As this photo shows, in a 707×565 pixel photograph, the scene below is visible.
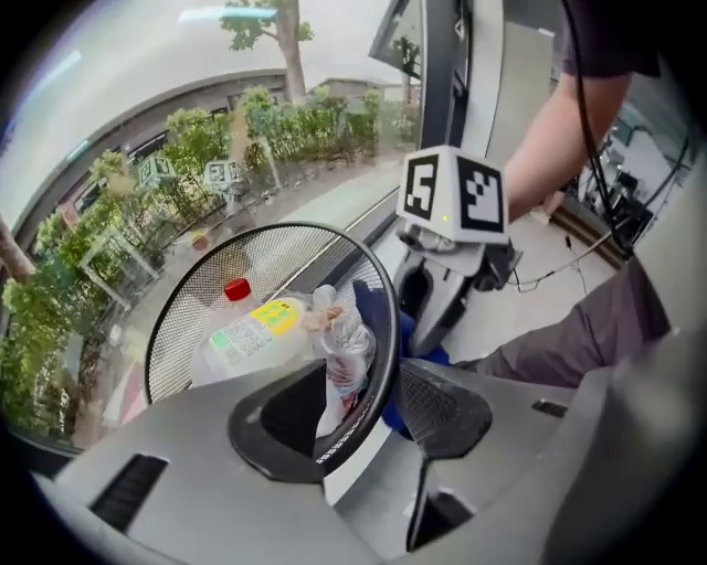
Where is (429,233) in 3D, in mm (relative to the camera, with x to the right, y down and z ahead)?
(64, -42, 136)

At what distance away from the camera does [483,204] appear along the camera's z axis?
0.315ft

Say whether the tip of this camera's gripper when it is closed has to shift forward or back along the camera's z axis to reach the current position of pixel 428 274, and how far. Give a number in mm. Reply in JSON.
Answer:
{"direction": "forward", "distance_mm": 41}

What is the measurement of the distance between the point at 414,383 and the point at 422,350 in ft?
0.27

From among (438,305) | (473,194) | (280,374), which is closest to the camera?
(280,374)

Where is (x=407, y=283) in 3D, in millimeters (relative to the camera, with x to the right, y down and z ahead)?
(59, 2, 188)

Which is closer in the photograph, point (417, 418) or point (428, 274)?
point (417, 418)

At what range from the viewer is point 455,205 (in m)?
0.09

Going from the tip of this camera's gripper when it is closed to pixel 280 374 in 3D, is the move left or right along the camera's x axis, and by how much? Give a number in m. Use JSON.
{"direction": "left", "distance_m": 0.043}

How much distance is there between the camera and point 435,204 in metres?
0.10

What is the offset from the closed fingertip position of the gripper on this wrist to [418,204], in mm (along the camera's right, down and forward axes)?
(41, -115, 12)

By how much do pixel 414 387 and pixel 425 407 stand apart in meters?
0.01

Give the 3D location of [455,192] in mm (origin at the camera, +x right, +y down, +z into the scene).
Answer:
(63, -57, 90)

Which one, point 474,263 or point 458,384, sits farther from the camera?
point 474,263

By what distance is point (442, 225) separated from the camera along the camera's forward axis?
101 mm

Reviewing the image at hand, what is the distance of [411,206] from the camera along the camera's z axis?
0.13 meters

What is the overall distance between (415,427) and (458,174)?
0.15 m

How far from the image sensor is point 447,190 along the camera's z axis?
91 millimetres

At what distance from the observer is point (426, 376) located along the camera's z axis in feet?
0.21

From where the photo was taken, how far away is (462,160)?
3.40 inches

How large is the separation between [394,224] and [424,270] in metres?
0.43

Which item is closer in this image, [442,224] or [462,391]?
[462,391]

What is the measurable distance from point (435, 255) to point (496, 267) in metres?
0.05

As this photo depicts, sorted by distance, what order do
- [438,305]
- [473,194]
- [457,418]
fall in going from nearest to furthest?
[457,418] → [473,194] → [438,305]

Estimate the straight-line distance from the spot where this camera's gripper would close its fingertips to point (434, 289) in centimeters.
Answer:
8.2

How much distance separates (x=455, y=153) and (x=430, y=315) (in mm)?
126

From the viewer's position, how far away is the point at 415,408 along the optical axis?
0.07 m
